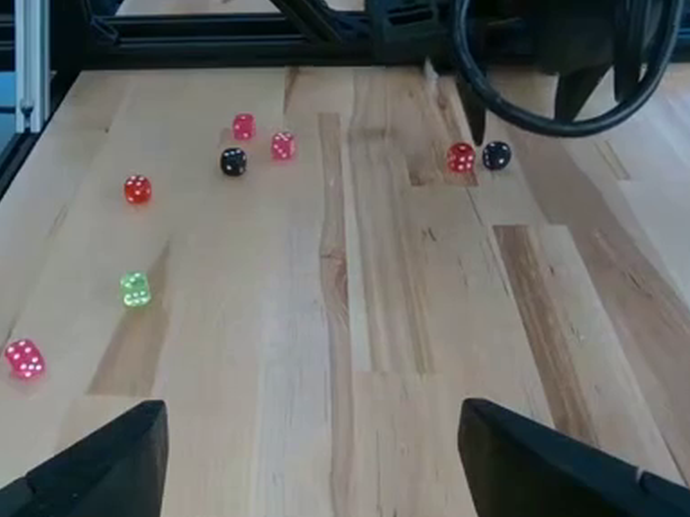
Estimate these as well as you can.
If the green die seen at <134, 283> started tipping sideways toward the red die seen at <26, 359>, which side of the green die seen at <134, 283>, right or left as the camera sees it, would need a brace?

Left

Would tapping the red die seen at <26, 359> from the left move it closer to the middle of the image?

Yes

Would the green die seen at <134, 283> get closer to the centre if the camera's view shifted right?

No

